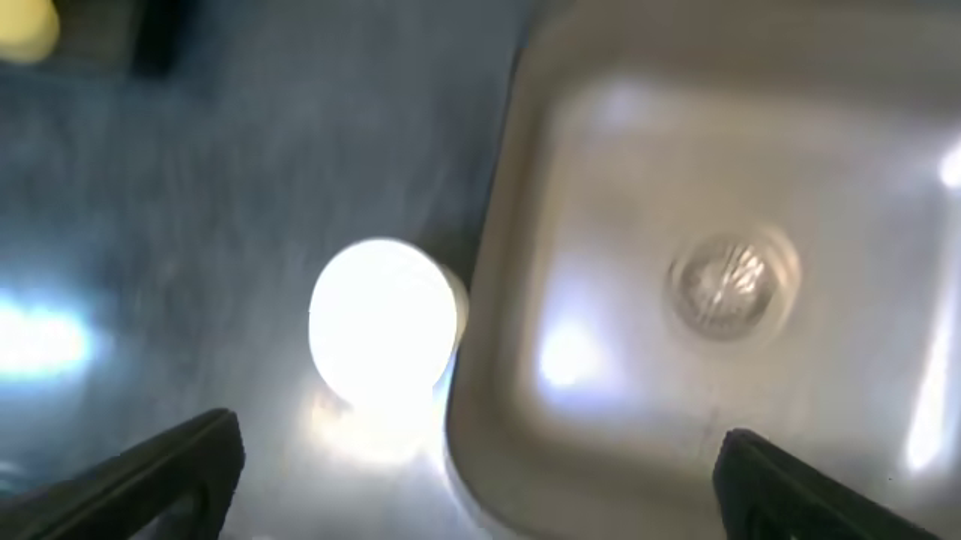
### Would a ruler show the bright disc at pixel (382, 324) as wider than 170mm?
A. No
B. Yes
A. No

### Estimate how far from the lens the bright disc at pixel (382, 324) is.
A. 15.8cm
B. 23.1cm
B. 23.1cm

